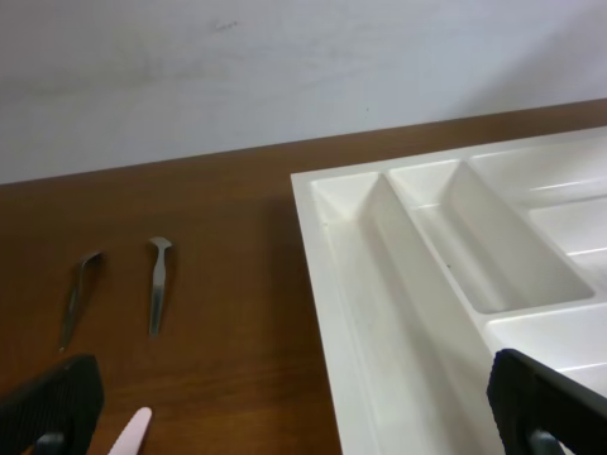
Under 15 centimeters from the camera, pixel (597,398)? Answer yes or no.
Yes.

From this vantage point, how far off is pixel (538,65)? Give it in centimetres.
~58.5 centimeters.

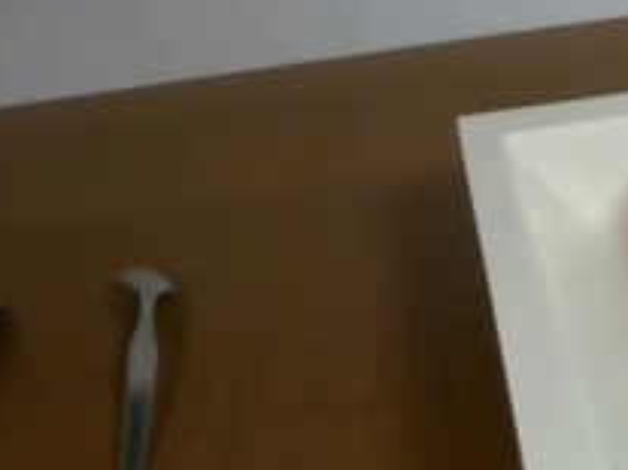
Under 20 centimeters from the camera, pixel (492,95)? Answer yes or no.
No.

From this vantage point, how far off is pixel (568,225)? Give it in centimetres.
~40.3 centimeters.

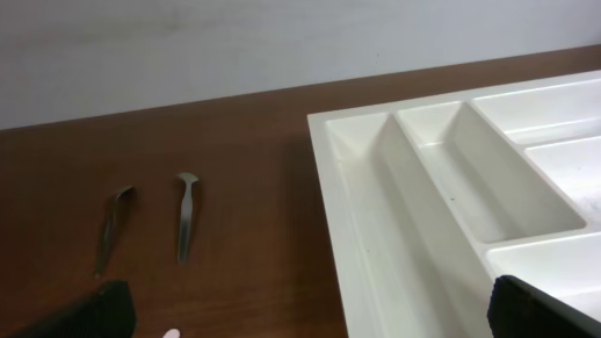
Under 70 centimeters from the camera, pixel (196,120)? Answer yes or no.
Yes.

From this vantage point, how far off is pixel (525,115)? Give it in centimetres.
~41.5 centimeters.

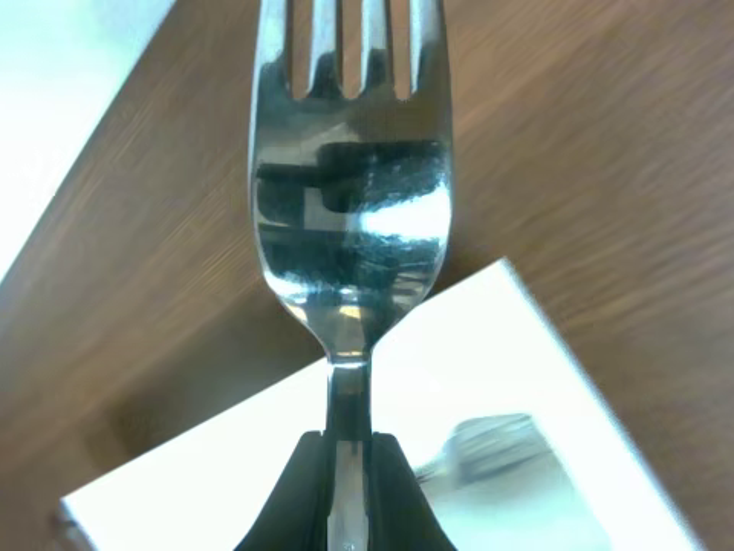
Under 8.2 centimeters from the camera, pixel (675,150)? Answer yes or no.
No.

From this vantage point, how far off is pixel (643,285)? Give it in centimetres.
~19.8 centimeters.

